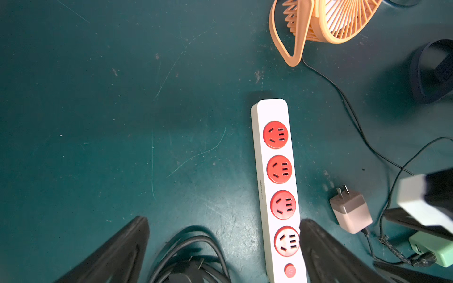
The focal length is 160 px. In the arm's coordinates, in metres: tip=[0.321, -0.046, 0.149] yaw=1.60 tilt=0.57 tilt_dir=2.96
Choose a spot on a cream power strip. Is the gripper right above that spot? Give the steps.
Cream power strip: pixel (277, 189)
Where the gripper would land: (211, 183)
Offset right in the picture ~ 0.087 m
Offset up in the picture ~ -0.005 m
Picture right, in the arm's axes = (cos(yaw), sin(yaw)) = (cos(1.60), sin(1.60)) = (-0.029, 1.000)
Picture up, in the arm's axes = (-sin(yaw), cos(yaw)) = (-1.000, -0.029)
Move = offset right * picture right + offset up * picture up = 0.087 * (-0.029, 1.000) + (-0.005) * (-1.000, -0.029) = (0.002, 0.087) m
Goal = tip + move = (0.321, -0.046) + (0.002, 0.087) = (0.323, 0.041) m
Length of the move = sqrt(0.002**2 + 0.087**2) = 0.087 m
Lined up (within 0.02 m)? 0.087 >= 0.02, so no
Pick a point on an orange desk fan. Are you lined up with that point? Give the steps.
Orange desk fan: pixel (326, 21)
Where the gripper would land: (211, 183)
Offset right in the picture ~ 0.130 m
Offset up in the picture ~ 0.186 m
Picture right, in the arm's axes = (cos(yaw), sin(yaw)) = (cos(1.60), sin(1.60)) = (-0.029, 1.000)
Picture up, in the arm's axes = (-sin(yaw), cos(yaw)) = (-1.000, -0.029)
Move = offset right * picture right + offset up * picture up = 0.130 * (-0.029, 1.000) + 0.186 * (-1.000, -0.029) = (-0.190, 0.125) m
Goal = tip + move = (0.321, -0.046) + (-0.190, 0.125) = (0.131, 0.079) m
Length of the move = sqrt((-0.190)**2 + 0.125**2) = 0.227 m
Lined up (within 0.02 m)? 0.227 >= 0.02, so no
